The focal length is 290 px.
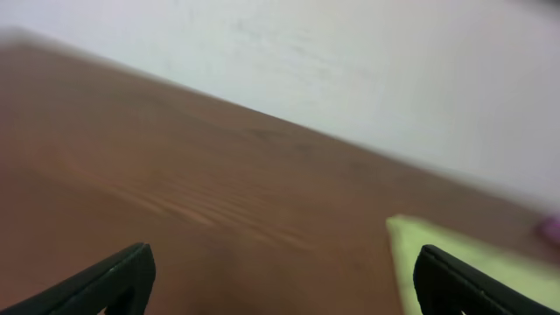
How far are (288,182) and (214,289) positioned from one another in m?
0.210

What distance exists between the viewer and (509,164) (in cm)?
66.4

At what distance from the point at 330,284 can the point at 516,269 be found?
0.344 m

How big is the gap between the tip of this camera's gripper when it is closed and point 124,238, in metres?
0.234

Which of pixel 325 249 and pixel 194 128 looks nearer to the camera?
pixel 325 249

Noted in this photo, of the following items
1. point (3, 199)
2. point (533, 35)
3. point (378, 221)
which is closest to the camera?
point (3, 199)

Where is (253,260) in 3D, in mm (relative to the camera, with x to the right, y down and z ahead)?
(-30, 107, 297)

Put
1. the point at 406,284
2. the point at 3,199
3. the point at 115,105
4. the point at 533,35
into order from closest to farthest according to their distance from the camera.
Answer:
the point at 3,199, the point at 406,284, the point at 115,105, the point at 533,35

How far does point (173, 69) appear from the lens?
618mm

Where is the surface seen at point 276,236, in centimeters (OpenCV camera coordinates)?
(-0.7, 9.3, 33.5)

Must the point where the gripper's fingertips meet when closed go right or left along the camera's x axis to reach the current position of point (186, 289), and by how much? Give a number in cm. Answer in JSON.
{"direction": "left", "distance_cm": 8.3}

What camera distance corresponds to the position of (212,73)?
0.616m

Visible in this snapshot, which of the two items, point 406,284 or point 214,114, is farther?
point 214,114

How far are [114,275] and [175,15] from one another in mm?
610

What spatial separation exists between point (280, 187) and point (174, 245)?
17.7 cm

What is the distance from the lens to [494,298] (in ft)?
0.201

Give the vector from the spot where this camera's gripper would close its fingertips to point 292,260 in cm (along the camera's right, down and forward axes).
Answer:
(1.3, 7.9, 21.9)

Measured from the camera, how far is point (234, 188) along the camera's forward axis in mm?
382

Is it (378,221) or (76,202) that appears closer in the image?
(76,202)

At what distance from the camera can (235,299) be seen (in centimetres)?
25.5

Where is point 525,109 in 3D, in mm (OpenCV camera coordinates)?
(520, -103, 600)

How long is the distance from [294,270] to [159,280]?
133 mm

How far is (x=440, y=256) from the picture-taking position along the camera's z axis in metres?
0.083

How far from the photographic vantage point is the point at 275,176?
440 millimetres

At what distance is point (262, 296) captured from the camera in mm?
267

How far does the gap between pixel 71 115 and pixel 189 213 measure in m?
0.243

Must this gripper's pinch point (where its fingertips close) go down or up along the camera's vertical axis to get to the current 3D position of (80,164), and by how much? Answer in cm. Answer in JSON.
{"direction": "up", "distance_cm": 2.6}
